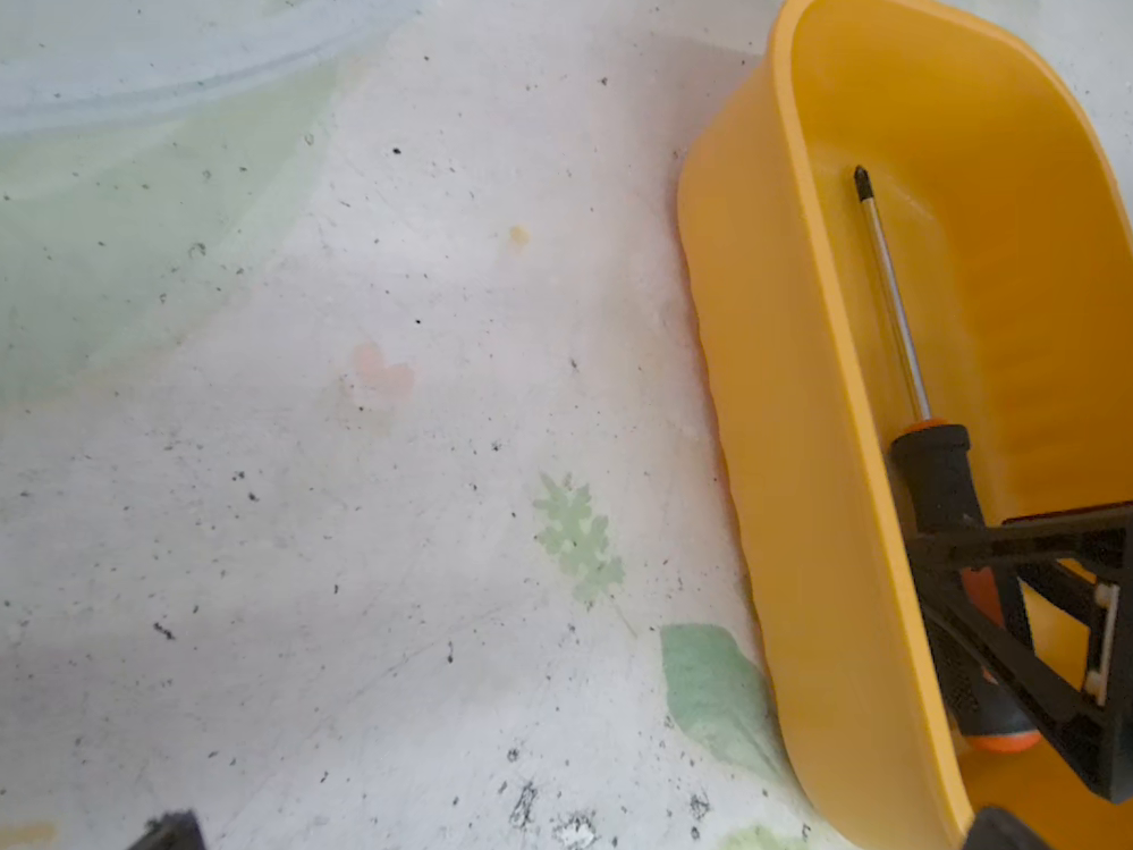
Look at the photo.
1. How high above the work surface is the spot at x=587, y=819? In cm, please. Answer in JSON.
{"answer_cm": 0.0}
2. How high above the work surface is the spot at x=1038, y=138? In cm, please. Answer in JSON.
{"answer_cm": 4.9}
